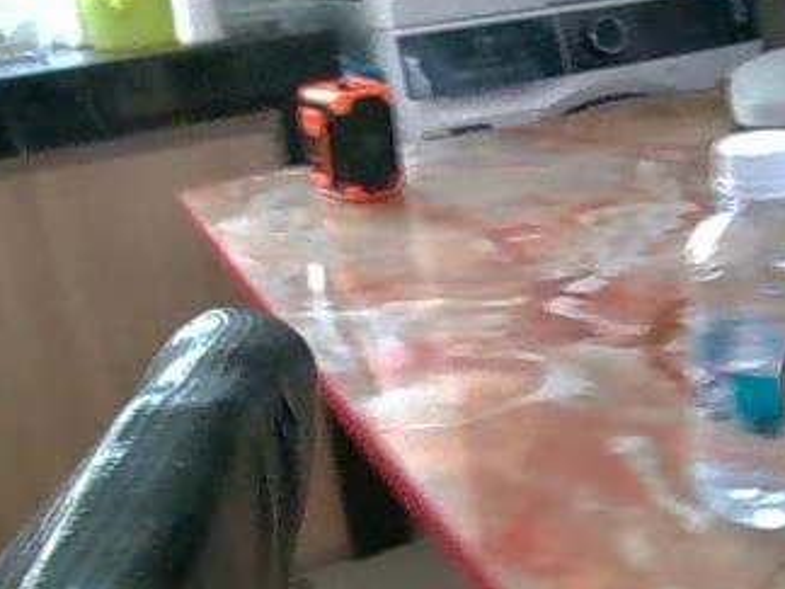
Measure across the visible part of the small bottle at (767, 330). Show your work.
Physical span ≈ 14.0 cm
Endpoints: (763, 131), (772, 526)
Span in the image = √((772 − 763)² + (526 − 131)²) = 395 px
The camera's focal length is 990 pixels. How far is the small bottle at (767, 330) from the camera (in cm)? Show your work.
Distance = focal length × physical span ÷ span in the image = 990 × 14.0 ÷ 395 = 35.1 cm
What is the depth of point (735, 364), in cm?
33.6
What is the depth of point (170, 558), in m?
0.064
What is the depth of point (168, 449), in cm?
7.2
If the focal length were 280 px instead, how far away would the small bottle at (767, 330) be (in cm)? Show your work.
Distance = focal length × physical span ÷ span in the image = 280 × 14.0 ÷ 395 = 9.9 cm
